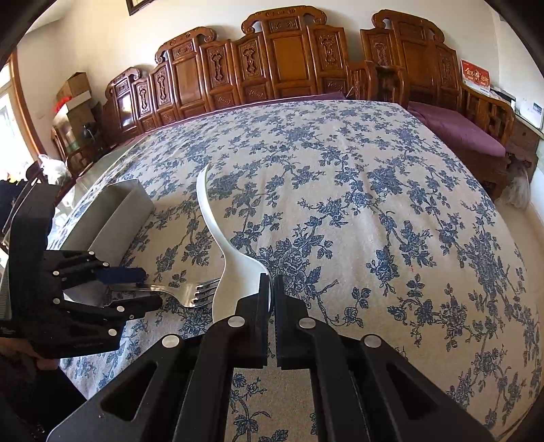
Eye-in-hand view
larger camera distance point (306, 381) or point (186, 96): Point (186, 96).
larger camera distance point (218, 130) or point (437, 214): Point (218, 130).
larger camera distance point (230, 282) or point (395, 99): Point (395, 99).
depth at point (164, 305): 0.18 metres.
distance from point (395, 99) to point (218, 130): 0.71 metres.
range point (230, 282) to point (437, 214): 0.24 metres.
